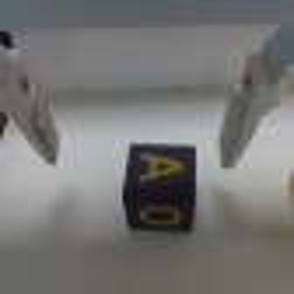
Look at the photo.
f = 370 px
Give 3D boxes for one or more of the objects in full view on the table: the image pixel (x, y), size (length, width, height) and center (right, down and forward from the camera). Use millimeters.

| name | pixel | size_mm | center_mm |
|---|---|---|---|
| dark purple letter cube | [159, 183] | [34, 34, 34] | [7, 23, 196] |

